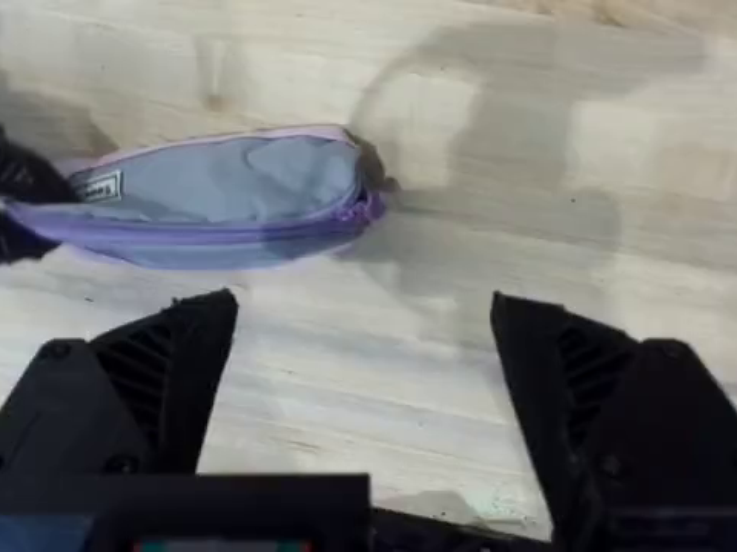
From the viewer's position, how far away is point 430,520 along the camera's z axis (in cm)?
45.7

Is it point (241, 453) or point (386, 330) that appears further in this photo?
point (241, 453)

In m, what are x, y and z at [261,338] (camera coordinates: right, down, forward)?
(-0.081, 0.047, 0.424)

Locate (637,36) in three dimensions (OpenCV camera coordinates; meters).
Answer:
(0.163, -0.146, 0.340)

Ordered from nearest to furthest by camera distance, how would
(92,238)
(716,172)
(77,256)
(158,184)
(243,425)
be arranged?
(92,238) → (158,184) → (716,172) → (77,256) → (243,425)

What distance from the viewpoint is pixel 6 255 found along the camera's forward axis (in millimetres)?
320

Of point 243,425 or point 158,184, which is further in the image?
point 243,425

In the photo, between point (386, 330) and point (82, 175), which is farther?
point (386, 330)

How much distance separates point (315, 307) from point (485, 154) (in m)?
0.161

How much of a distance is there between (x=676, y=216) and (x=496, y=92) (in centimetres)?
14.4

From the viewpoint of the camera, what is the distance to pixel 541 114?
1.174 feet

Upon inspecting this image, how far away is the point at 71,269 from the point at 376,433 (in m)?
0.264

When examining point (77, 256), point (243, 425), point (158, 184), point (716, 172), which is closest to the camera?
point (158, 184)

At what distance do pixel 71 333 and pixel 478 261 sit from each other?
1.040ft

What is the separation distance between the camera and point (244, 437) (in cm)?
45.2

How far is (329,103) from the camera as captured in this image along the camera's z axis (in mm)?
367

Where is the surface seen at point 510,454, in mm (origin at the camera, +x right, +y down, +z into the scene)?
(109, 137, 434)

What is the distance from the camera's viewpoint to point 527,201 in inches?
14.77

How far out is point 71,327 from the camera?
436 millimetres

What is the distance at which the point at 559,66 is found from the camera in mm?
349

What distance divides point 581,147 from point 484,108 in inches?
2.65

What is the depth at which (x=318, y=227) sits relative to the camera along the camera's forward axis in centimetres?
31.7

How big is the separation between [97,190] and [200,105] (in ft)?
0.292
